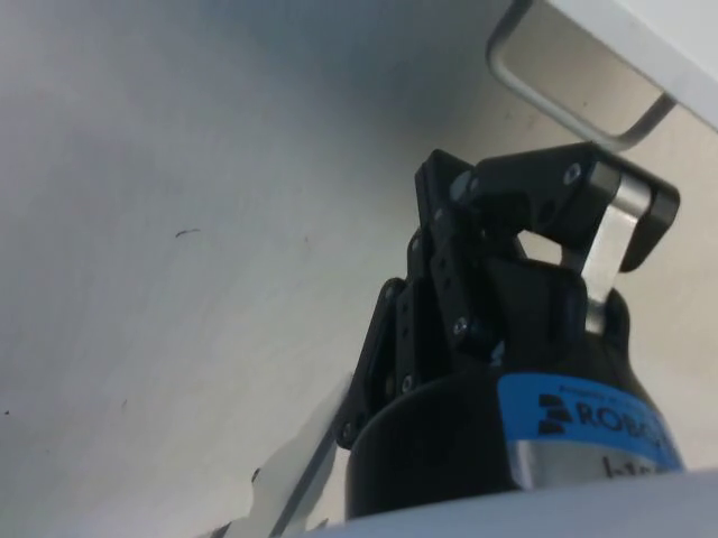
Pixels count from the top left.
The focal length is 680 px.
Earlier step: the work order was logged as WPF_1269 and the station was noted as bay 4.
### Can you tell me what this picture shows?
A black robotic gripper is held over a pale, lightly marked surface, close to a white panel with a wire handle.

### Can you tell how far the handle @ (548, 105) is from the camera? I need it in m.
0.452

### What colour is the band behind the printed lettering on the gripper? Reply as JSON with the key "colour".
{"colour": "blue"}

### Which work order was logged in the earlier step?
WPF_1269

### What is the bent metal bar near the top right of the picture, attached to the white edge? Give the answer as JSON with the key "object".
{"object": "handle"}

